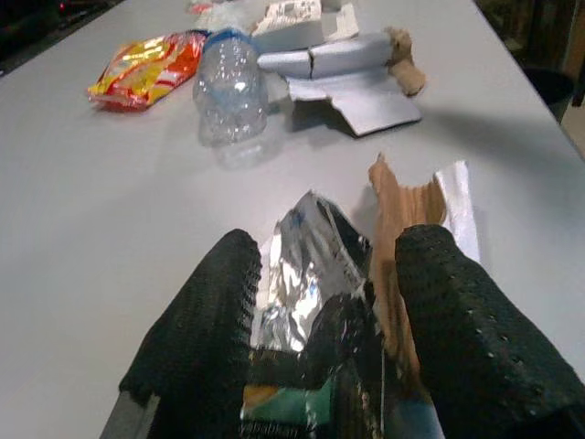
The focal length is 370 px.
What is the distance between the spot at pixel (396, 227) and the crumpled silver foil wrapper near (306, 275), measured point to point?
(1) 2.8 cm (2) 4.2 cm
(2)
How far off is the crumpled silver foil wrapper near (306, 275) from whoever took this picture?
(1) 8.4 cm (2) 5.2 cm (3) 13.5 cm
(3)
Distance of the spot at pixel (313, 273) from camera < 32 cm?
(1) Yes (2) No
(1)
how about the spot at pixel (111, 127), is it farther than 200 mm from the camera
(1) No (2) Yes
(2)
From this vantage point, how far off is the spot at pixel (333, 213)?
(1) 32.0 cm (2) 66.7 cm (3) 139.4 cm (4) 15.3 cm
(4)
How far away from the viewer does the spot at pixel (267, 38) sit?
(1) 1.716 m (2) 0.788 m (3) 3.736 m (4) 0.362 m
(4)
